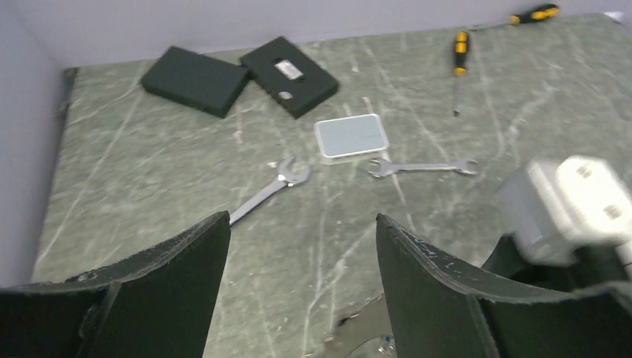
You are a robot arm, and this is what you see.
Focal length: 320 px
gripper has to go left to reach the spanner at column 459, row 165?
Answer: no
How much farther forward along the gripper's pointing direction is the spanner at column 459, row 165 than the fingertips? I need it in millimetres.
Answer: 257
